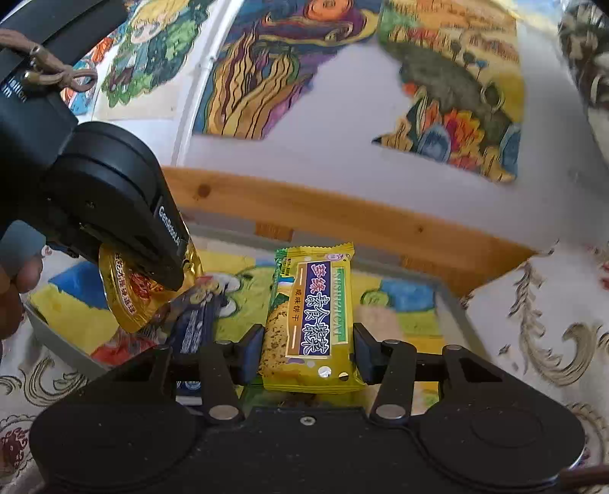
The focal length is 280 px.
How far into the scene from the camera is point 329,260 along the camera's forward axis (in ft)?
0.575

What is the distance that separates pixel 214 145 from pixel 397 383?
17.70 inches

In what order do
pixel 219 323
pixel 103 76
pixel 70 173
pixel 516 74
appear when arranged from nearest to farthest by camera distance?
pixel 70 173 → pixel 219 323 → pixel 516 74 → pixel 103 76

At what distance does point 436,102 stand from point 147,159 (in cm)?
42.6

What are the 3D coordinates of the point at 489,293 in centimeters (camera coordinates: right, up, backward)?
(19.2, -3.3, -25.7)

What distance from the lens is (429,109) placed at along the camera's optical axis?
0.357 metres

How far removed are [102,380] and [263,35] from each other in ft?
1.720

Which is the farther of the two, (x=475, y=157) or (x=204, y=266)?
(x=475, y=157)

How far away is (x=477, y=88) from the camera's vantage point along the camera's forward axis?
0.332 m

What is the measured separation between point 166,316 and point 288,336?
11.9cm

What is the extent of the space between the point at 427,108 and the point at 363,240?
0.235 m

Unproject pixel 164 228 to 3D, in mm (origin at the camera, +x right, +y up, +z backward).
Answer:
(-55, 13, -98)

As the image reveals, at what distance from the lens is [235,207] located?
0.360 meters

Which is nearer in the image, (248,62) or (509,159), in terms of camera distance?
(509,159)

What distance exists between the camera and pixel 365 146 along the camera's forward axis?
0.386m

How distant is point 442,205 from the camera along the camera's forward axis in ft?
1.252

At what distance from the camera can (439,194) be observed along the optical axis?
1.246 feet

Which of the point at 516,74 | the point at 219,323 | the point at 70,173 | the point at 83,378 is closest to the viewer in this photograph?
the point at 70,173

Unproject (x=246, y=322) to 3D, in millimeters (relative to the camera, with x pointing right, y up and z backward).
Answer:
(-54, -53, -242)

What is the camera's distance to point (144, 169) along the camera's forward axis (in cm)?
7.5

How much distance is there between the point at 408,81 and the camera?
13.90 inches

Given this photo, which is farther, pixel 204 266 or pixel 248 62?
pixel 248 62

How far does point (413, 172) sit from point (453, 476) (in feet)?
1.331
